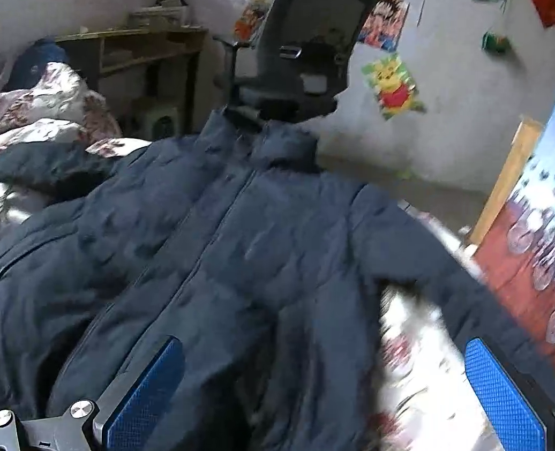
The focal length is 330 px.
Question: Is the spot at (105, 316) less than 0.1 m from the camera?
Answer: no

Question: Is the spot at (449, 173) less than 1 m from the camera?
Answer: no

Question: Is the spot at (89, 329) less than 0.4 m from the camera?
Answer: yes

Question: Is the spot at (514, 427) less than 0.03 m from the camera?
Answer: no

Question: Is the spot at (275, 448) less than 0.2 m from the camera?
Answer: no

Question: Is the spot at (163, 295) less than 0.8 m from the camera?
Answer: yes

Question: Find the depth of the spot at (188, 431). Give it in meters. Number only.
Answer: 0.214

Question: Let me check the distance from the spot at (449, 173) to the spot at (188, 431). Give it in meters. Number only.
Answer: 2.366

